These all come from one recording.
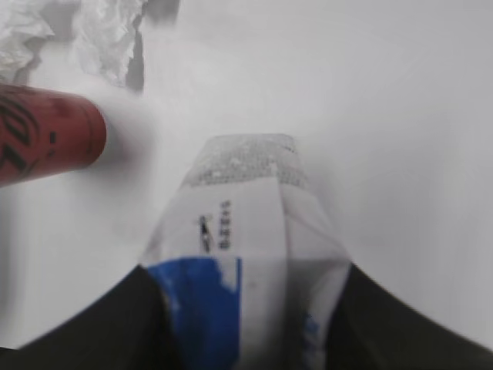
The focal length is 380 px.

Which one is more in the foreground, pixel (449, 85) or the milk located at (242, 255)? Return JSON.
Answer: {"value": "milk located at (242, 255)"}
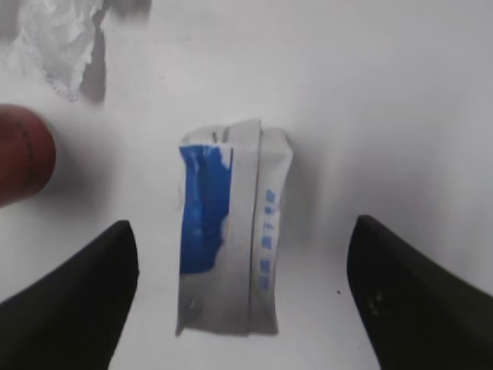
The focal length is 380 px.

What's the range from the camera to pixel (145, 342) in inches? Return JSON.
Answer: {"value_in": 9.4}
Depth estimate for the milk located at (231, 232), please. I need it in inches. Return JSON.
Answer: {"value_in": 4.9}
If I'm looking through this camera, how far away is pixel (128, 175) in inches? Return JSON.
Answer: {"value_in": 8.9}
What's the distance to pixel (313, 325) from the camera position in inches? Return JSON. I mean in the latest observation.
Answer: {"value_in": 9.2}
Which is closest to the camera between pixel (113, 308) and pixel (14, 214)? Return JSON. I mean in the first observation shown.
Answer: {"value": "pixel (113, 308)"}
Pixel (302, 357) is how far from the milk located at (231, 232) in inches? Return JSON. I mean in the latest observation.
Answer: {"value_in": 6.1}
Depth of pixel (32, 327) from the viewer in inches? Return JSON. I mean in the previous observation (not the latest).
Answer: {"value_in": 11.9}
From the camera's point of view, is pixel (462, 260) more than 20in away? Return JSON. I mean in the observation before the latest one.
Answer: {"value": false}
